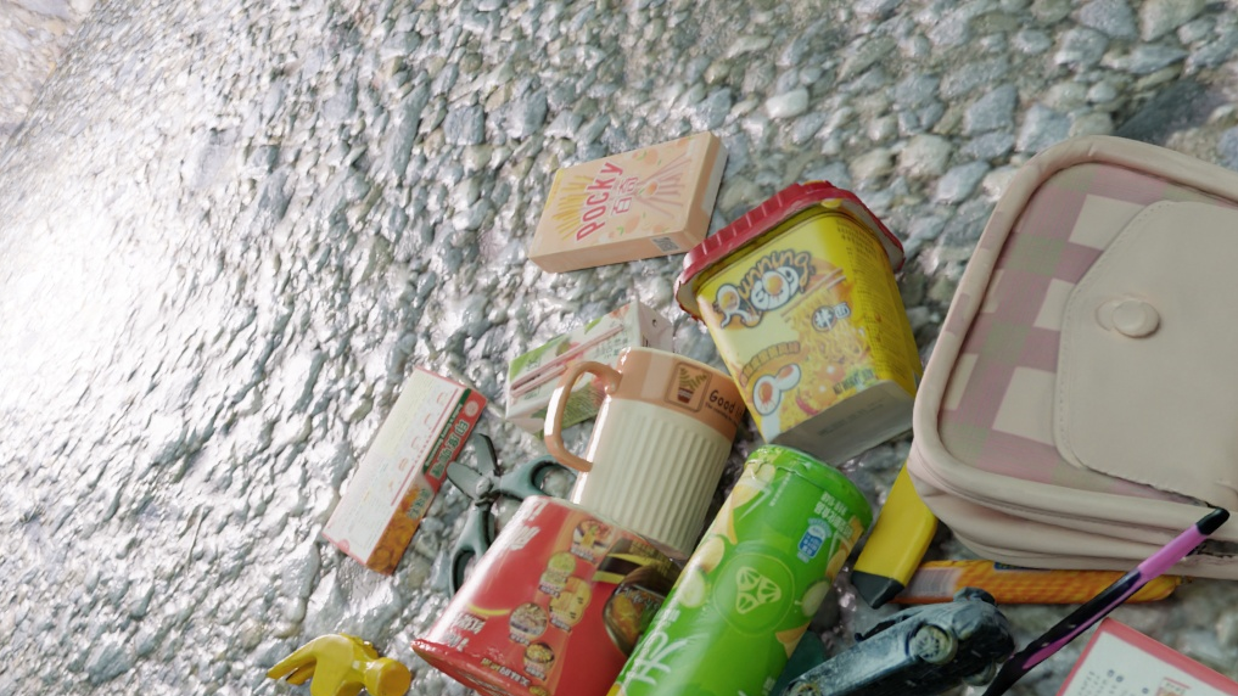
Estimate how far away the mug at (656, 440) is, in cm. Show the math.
Edges: (669, 352), (608, 522)
Real size ≈ 10.7 cm
Apparent size = √((669 − 608)² + (522 − 352)²) = 181 px
Focal length ≈ 1120 px
Distance from the camera = focal length × real size / apparent size = 1120 × 10.7 / 181 = 66.2 cm
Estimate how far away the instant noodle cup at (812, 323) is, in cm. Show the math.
Edges: (752, 209), (897, 437)
Real size ≈ 15.0 cm
Apparent size = √((897 − 752)² + (437 − 209)²) = 270 px
Distance from the camera = focal length × real size / apparent size = 1120 × 15.0 / 270 = 62.2 cm
